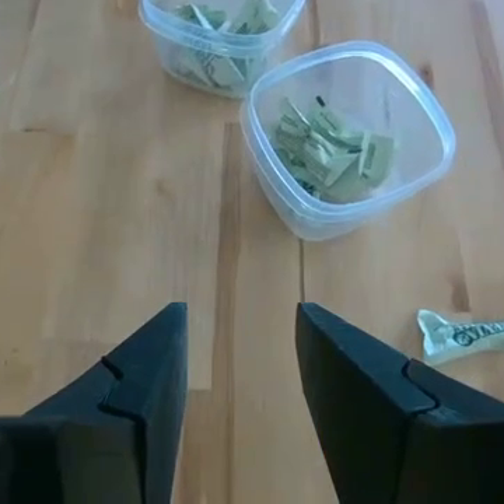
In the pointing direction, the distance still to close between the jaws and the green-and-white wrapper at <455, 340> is 9 centimetres.
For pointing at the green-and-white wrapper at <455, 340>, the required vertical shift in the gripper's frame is down.
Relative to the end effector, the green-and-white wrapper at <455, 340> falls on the right.
